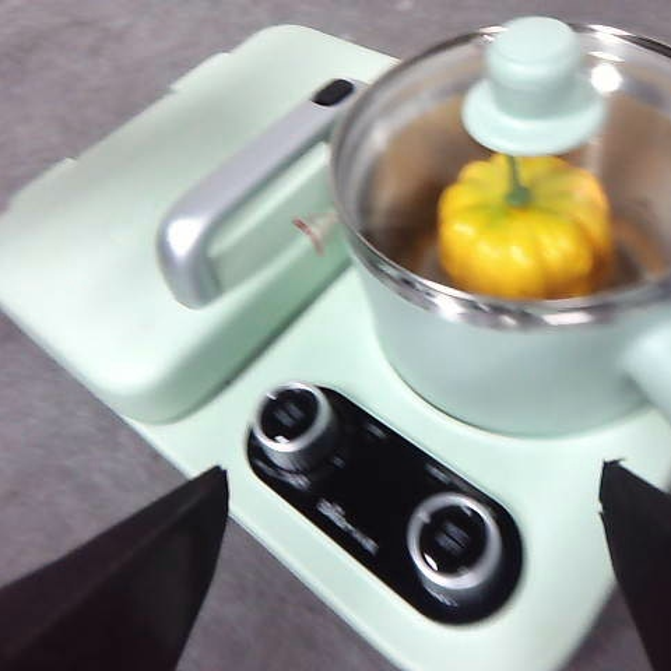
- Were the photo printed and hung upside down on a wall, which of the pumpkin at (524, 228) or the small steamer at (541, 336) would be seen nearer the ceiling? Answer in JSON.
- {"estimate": "the small steamer"}
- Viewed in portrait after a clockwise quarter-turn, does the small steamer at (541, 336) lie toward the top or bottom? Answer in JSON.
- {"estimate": "bottom"}
